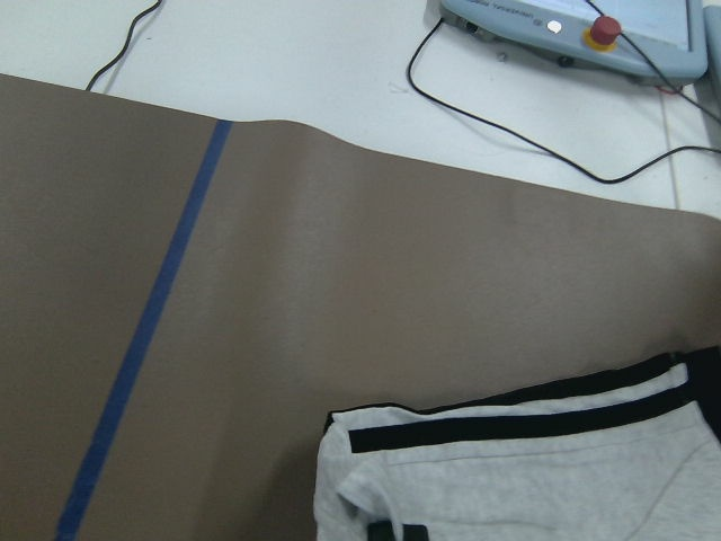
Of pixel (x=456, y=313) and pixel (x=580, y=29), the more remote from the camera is pixel (x=580, y=29).
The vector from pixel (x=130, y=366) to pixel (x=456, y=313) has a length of 181 millimeters.
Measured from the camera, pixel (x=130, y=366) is 270 millimeters away.
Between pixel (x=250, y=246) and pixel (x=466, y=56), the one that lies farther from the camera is pixel (x=466, y=56).
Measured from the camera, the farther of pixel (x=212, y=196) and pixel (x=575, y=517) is pixel (x=212, y=196).
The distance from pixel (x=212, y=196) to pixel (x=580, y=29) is 452 millimeters.
